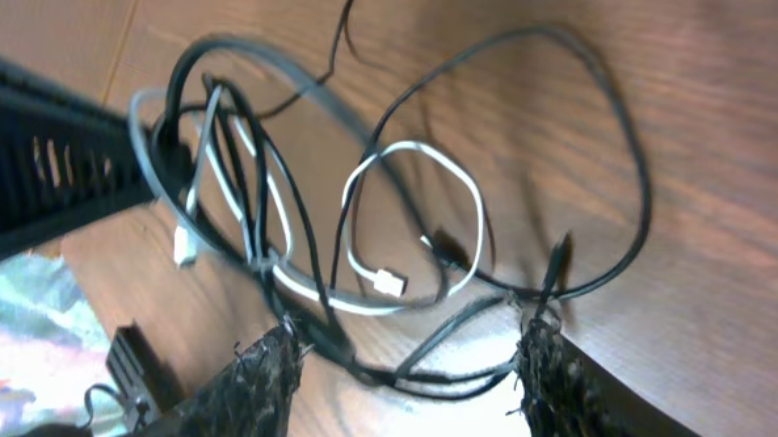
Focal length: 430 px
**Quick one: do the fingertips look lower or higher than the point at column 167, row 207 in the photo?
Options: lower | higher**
lower

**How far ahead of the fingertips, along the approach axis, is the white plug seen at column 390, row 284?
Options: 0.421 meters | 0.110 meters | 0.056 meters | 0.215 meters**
0.215 meters

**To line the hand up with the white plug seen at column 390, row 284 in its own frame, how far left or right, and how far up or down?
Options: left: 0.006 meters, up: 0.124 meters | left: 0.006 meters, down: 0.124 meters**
left: 0.006 meters, down: 0.124 meters

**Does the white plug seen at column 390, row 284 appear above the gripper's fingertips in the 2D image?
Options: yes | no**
yes

